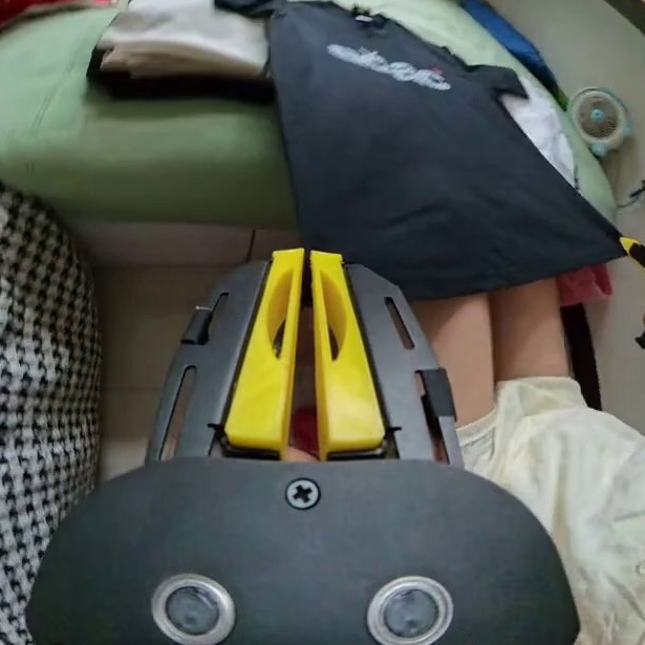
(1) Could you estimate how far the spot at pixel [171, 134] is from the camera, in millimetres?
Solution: 299 mm
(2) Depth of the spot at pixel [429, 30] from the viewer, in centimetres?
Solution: 61.1 cm
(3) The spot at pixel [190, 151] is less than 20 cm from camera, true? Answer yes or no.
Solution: No
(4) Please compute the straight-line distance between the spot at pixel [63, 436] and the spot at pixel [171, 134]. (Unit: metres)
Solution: 0.525 m
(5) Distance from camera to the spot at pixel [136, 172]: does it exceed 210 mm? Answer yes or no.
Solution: Yes
